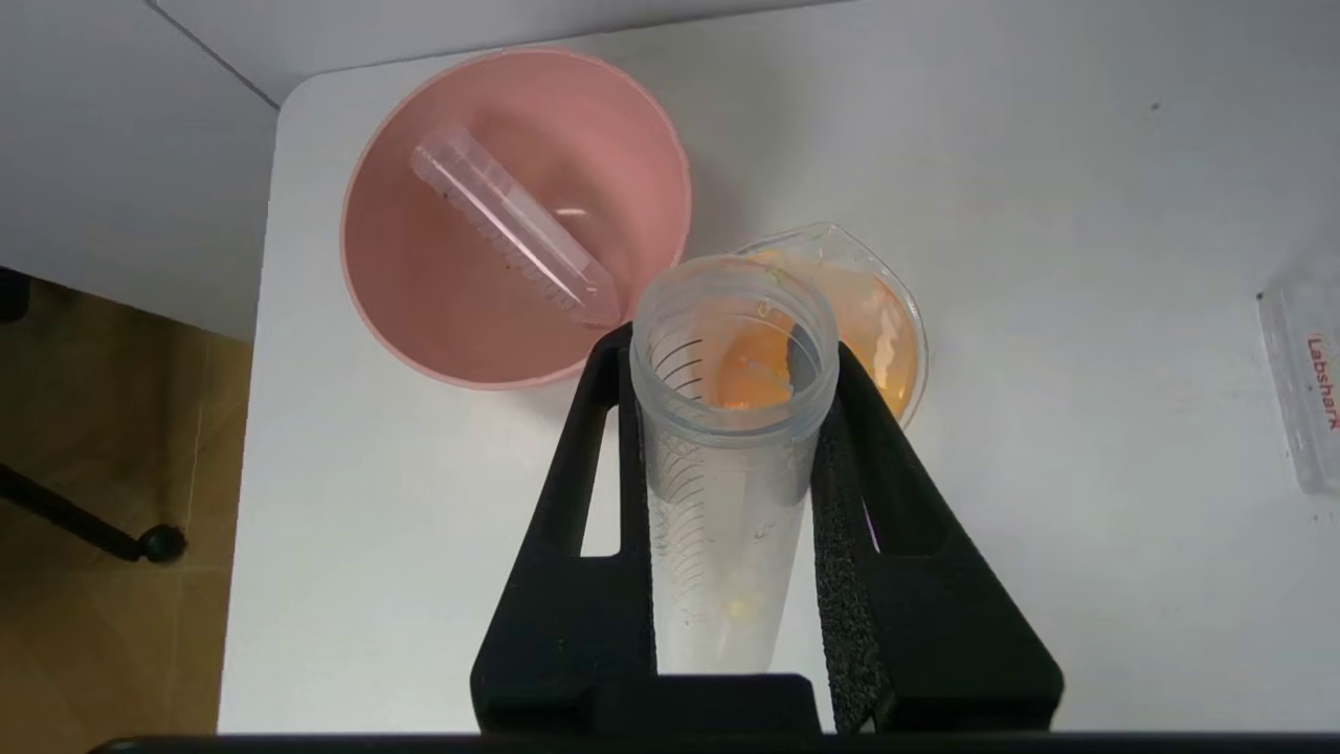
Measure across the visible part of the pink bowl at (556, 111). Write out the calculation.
True size: about 15.1 cm
Edges: (382, 343), (639, 86)
Size in pixels = sqrt((639 - 382)^2 + (343 - 86)^2) = 363 px
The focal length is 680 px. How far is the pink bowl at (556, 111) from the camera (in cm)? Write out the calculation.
Depth = focal length * true size / size in pixels = 680 * 15.1 / 363 = 28.3 cm
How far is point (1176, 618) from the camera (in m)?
0.277
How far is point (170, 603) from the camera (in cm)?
121.4
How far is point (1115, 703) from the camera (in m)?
0.275
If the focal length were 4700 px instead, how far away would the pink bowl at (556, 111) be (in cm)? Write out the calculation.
Depth = focal length * true size / size in pixels = 4700 * 15.1 / 363 = 195.5 cm
